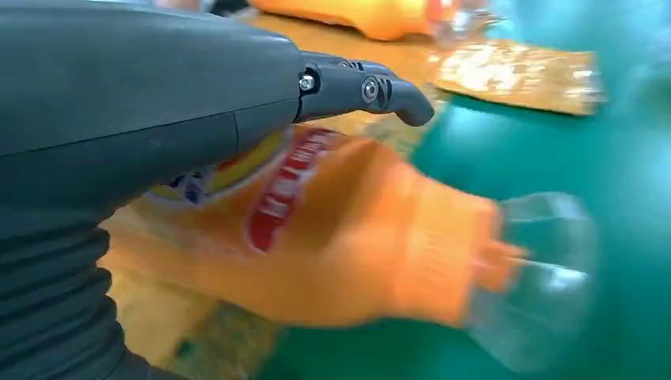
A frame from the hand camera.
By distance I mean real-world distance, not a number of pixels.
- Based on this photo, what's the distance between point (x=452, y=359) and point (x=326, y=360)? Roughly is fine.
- 6 centimetres
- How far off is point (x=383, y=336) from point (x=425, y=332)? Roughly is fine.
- 2 centimetres
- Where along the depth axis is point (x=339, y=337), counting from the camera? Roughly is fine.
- 16 centimetres
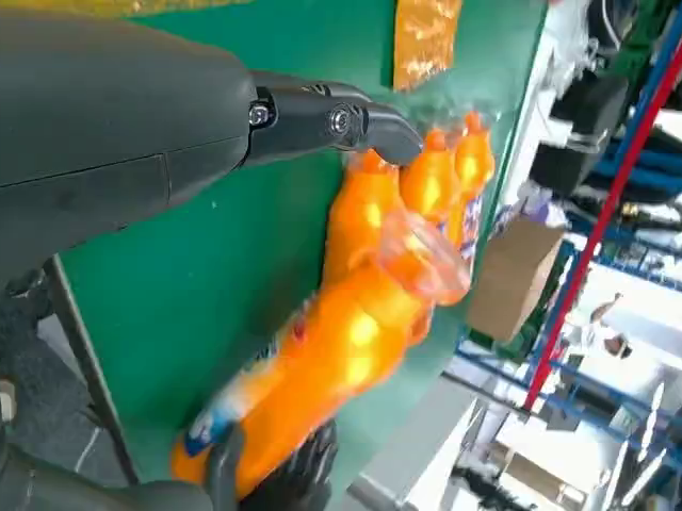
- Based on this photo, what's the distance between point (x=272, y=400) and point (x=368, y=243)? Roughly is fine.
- 16 centimetres
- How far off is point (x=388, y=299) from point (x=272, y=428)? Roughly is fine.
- 14 centimetres
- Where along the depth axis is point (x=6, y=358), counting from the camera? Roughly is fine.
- 96 centimetres
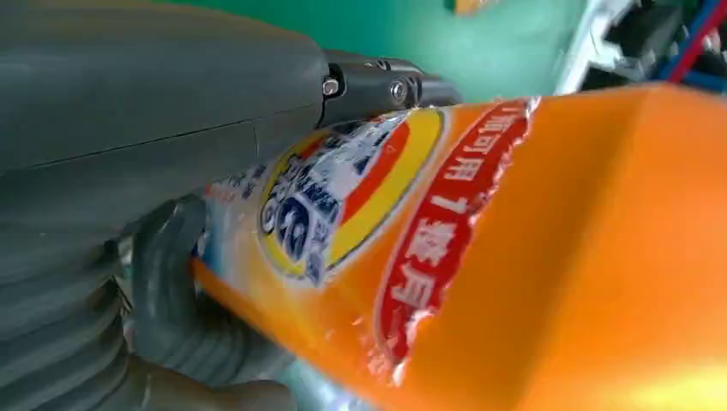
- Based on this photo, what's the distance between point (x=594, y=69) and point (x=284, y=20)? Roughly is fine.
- 83 centimetres
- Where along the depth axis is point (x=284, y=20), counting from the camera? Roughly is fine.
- 29 centimetres
